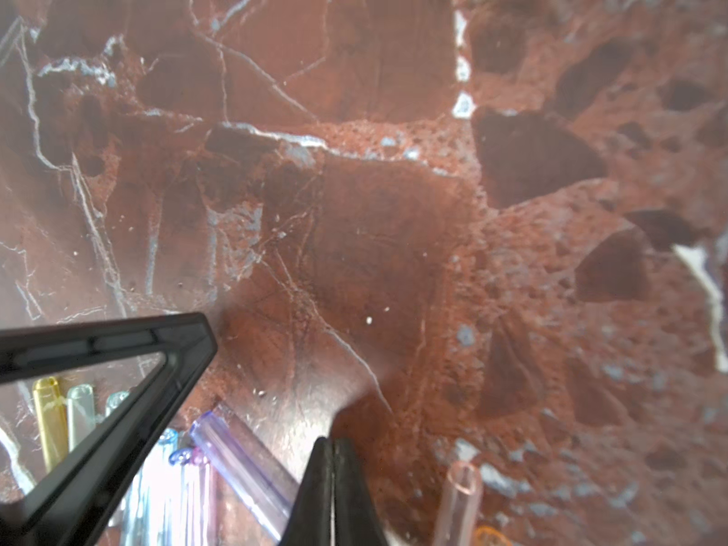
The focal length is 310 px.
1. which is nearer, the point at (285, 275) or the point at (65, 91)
The point at (285, 275).
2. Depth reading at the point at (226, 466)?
0.105m.
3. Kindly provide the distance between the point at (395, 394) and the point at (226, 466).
0.067m.
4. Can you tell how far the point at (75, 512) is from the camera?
0.064m.
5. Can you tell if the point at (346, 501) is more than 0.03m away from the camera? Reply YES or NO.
YES.
